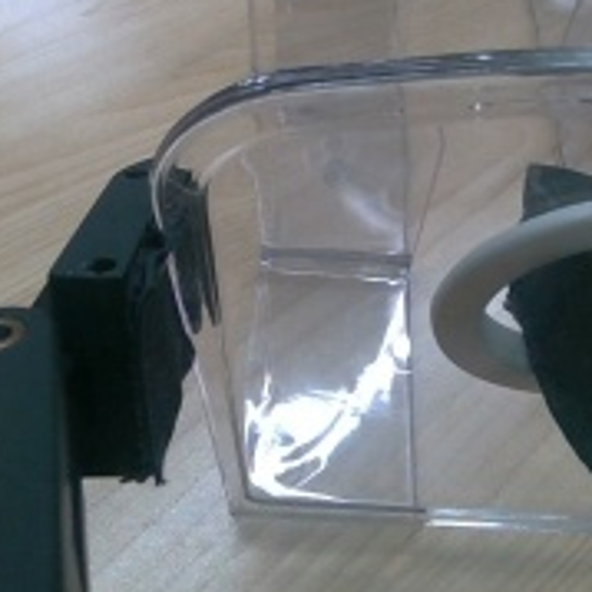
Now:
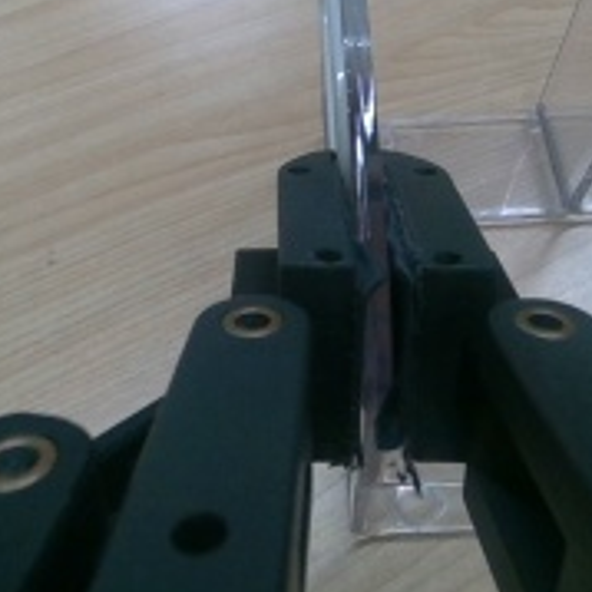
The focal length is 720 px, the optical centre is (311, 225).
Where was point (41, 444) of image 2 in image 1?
on the gripper
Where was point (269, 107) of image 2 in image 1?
[43, 142]
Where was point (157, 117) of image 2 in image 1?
out of view
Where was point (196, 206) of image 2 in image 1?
out of view
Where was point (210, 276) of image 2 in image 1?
out of view
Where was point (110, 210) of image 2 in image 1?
out of view
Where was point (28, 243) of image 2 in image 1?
out of view
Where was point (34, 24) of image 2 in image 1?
out of view
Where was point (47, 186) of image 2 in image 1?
out of view
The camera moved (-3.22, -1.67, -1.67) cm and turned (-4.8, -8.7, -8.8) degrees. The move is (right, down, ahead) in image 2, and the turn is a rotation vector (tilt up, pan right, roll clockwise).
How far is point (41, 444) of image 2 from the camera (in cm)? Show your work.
Match in image 1: it moves with the camera, so can't triangulate
Depth by eye ≈ 6.4 cm
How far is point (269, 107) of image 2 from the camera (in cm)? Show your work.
Match in image 1: (43, 142)
Lens distortion: small
Without the rotation = (43, 142) rotated by (4.8, 8.7, 8.8) degrees = (178, 54)
Disparity in x = 178 - 269 = -91 px
Pixels from centre = 178 - 311 = -133 px
Depth = (focal length · move right - pixels from centre · move ahead) / disparity = (720 · (-3.22) - (-133) · (-1.67)) / (-91) = (-2318.4 - 222.11) / (-91) = -2540.51 / (-91) = 27.9 cm
